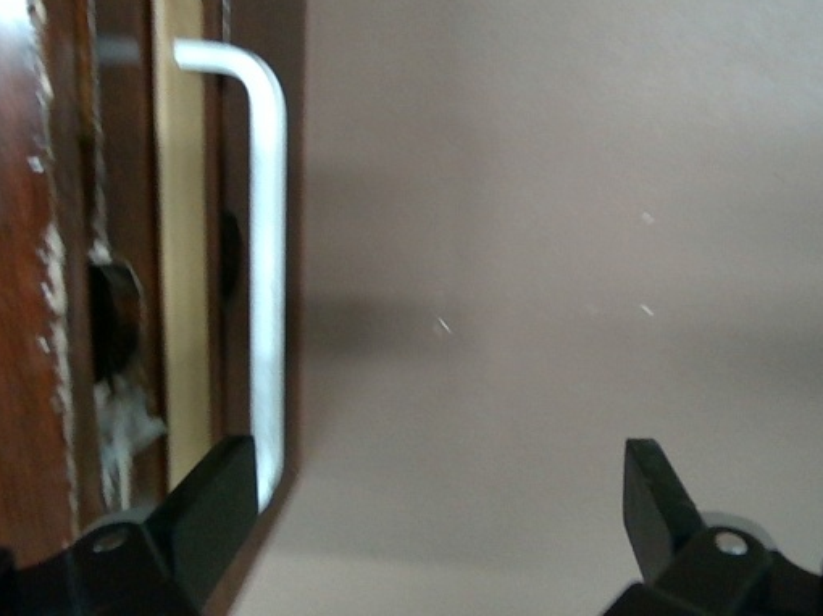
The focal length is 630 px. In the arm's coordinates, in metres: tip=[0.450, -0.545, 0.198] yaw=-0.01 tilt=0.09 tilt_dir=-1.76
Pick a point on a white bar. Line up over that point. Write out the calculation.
White bar: pixel (196, 55)
Going straight down, the gripper lands at: (467, 278)
Error right in the picture ≈ -0.078 m
Error up in the picture ≈ 0.113 m
Picture right, in the arm's axes = (cos(yaw), sin(yaw)) = (cos(-0.01), sin(-0.01)) = (1.000, -0.010)
Picture up, in the arm's axes = (-sin(yaw), cos(yaw)) = (0.010, 1.000)
Move = error right × picture right + error up × picture up = -0.078 × (1.000, -0.010) + 0.113 × (0.010, 1.000) = (-0.077, 0.114) m
New position = tip + move = (0.450, -0.545) + (-0.077, 0.114) = (0.373, -0.431) m
Length of the move = √((-0.077)² + 0.114²) = 0.138 m
Already lined up (within 0.02 m)? 0.138 ≥ 0.02, so no
